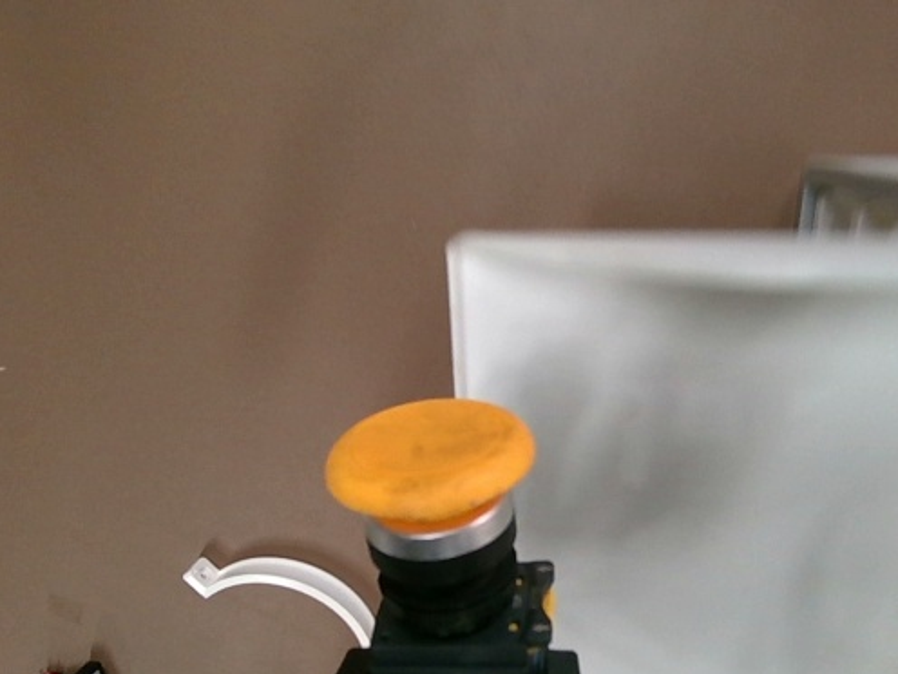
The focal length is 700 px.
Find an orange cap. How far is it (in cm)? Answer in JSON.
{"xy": [424, 466], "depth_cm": 13.0}
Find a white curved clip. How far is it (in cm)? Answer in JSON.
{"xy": [296, 575], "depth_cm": 54.3}
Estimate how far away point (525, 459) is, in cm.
13.5
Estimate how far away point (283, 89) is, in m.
0.405
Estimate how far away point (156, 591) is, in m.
0.580
